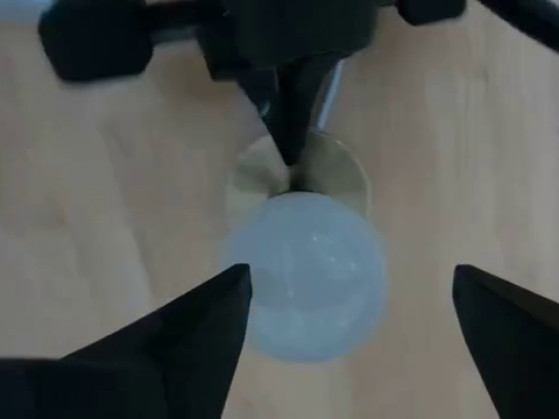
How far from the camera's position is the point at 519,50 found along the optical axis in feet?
0.766

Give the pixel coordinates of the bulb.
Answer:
[308, 291]

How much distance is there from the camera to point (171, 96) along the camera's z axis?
0.251 metres

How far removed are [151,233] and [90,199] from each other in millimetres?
46

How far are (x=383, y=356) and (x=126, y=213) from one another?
0.723 ft

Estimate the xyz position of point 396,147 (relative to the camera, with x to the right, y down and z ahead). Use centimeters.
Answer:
(8.0, -4.3, 25.2)

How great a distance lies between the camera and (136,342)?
65 mm

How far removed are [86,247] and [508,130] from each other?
0.305 m

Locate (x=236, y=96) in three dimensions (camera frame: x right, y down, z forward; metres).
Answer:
(-0.027, -0.074, 0.250)

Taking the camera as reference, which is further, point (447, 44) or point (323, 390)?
point (323, 390)

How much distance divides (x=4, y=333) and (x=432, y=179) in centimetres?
33.2

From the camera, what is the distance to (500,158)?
0.822 feet

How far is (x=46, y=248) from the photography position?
0.280 meters

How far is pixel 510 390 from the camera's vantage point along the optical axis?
2.95 inches

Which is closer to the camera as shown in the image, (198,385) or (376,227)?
(198,385)

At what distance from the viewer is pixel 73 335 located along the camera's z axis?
29.6 cm

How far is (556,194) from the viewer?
255 millimetres

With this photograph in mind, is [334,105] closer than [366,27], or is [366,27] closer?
[366,27]
